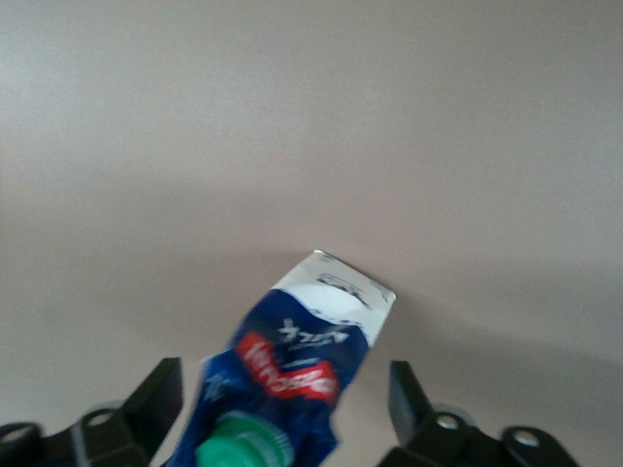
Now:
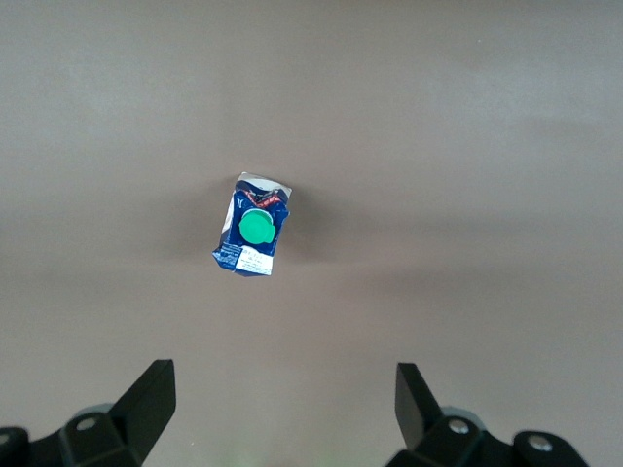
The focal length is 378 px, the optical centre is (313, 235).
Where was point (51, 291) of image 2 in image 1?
[42, 343]
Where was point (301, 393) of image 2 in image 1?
out of view
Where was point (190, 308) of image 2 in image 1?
hidden
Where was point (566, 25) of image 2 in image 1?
out of view
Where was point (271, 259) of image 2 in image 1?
out of view
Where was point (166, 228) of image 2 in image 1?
[188, 304]
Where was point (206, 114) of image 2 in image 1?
[278, 142]
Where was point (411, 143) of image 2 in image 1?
out of view
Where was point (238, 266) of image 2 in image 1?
out of view
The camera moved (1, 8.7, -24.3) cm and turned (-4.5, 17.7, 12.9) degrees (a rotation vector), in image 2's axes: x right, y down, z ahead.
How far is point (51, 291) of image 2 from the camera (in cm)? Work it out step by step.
In image 1: (42, 343)
Lens distortion: small
Without the rotation = (42, 343) rotated by (4.5, -17.7, -12.9) degrees = (-135, 432)
Disparity in x = -135 - 51 = -186 px
Pixels from centre = -135 - 313 = -448 px
Depth = (focal length × move right - pixels from centre × move ahead) / disparity = (378 × 1 - (-448) × (-24.3)) / (-186) = (378 - 10886.4) / (-186) = -10508.4 / (-186) = 56.5 cm
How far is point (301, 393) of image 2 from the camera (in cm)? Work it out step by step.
In image 1: out of view, so can't triangulate
Estimated depth ≈ 63.8 cm
